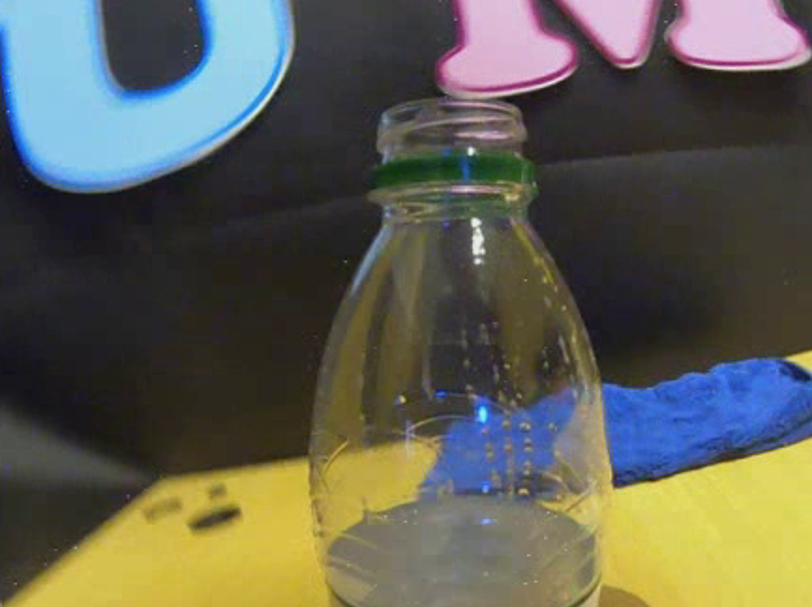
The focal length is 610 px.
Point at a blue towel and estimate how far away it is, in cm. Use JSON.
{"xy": [739, 409], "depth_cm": 42.5}
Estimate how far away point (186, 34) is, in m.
0.418
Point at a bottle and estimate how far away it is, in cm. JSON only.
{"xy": [456, 428], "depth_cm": 9.9}
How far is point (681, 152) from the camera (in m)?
0.497
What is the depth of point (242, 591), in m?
0.417
